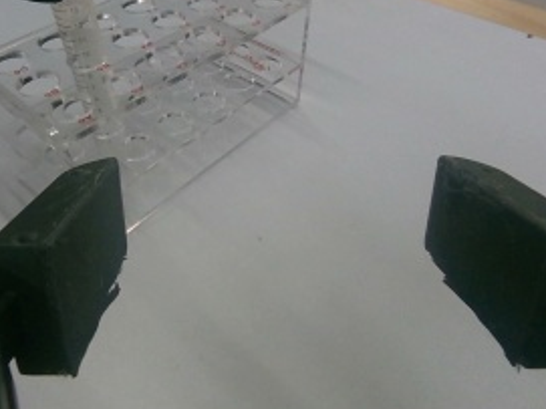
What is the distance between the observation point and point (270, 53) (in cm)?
26.1

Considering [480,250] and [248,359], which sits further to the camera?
[248,359]

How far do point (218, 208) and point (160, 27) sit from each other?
0.094 metres

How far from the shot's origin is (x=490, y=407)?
17.0 centimetres

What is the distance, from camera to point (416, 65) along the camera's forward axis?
0.315m

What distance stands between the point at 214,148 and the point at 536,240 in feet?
0.639

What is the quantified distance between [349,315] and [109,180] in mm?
131

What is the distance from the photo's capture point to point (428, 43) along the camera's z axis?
33.4 centimetres

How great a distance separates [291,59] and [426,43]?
13.5 cm

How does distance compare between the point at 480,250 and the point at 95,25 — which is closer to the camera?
the point at 480,250

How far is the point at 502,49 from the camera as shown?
1.087ft

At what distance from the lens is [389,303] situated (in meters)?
0.195

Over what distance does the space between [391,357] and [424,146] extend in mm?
132

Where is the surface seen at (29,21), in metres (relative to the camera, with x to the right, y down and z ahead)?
(-0.200, -0.150, 0.340)

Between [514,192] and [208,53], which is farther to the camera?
[208,53]

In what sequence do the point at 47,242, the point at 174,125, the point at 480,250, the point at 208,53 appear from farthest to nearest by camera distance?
the point at 174,125, the point at 208,53, the point at 480,250, the point at 47,242

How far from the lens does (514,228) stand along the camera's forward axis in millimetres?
80

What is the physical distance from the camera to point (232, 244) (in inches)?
8.28

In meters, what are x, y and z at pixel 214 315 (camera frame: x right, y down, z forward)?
(-0.025, 0.047, 0.187)

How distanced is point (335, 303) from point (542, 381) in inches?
3.26

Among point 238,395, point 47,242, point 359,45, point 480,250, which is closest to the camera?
point 47,242

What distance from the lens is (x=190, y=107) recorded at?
0.753 feet

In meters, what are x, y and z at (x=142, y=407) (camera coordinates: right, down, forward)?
(-0.049, 0.076, 0.162)
